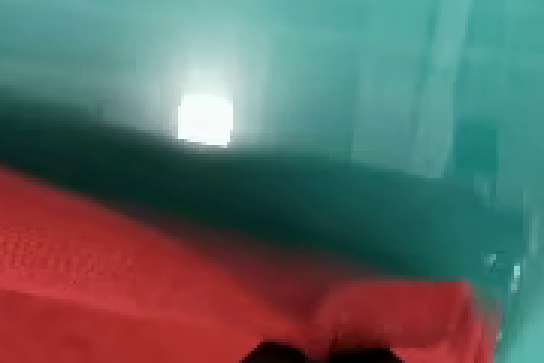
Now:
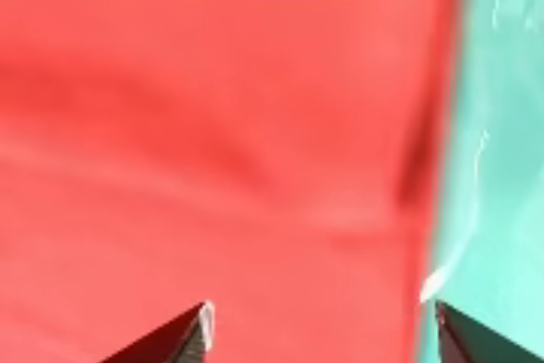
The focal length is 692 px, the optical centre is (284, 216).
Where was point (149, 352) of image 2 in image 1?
on the gripper
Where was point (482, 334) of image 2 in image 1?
on the gripper
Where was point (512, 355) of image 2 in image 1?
on the gripper
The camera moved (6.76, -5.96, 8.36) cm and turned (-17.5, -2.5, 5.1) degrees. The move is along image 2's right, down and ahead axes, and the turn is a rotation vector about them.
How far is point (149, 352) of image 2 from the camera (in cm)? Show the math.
Same point in image 1: it moves with the camera, so can't triangulate
Estimated depth ~ 16.5 cm
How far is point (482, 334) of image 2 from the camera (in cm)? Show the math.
Same point in image 1: it moves with the camera, so can't triangulate
Estimated depth ~ 17.3 cm
